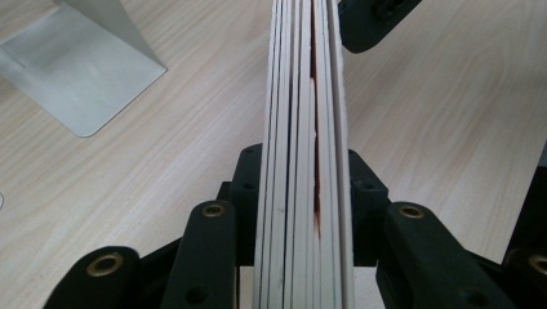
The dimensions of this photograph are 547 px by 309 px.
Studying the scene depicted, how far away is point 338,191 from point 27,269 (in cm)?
19.9

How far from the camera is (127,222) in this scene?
179 millimetres

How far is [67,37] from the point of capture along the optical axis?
9.69 inches

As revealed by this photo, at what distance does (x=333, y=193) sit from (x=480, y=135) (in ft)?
0.690

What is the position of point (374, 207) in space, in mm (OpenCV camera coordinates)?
(28, 15, 75)

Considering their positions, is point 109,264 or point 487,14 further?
point 487,14

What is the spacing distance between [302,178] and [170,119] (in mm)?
171

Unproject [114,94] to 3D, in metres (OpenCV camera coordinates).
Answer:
(-0.126, -0.047, 0.221)

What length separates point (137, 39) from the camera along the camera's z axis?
224 millimetres

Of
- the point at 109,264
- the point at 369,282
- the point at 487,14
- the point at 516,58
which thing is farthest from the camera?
the point at 487,14

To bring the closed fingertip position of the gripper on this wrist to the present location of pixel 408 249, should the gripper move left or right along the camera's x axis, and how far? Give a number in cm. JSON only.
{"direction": "right", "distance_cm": 1.8}

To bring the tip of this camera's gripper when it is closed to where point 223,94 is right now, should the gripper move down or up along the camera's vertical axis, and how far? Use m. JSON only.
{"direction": "up", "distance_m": 0.055}

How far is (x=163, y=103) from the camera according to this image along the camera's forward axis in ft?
0.720

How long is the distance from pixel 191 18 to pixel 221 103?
10.3 centimetres

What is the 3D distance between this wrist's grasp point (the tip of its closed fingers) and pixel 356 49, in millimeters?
61

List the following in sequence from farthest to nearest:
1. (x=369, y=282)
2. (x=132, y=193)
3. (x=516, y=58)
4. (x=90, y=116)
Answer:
(x=516, y=58), (x=90, y=116), (x=132, y=193), (x=369, y=282)

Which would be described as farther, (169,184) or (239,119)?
(239,119)

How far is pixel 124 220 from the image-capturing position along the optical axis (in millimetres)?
180

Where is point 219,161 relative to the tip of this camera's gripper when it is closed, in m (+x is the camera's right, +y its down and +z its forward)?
(-0.048, -0.001, 0.087)

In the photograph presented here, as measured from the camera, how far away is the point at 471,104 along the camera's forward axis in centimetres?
22.8

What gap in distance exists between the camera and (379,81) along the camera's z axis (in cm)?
23.5

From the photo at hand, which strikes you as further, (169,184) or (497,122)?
(497,122)

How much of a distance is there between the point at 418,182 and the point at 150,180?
0.615 feet

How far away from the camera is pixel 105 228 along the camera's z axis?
177mm

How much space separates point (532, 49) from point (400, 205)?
300 mm

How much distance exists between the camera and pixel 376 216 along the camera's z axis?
2.95 inches

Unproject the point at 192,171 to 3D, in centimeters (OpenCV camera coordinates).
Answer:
(-5.5, 1.3, 19.5)
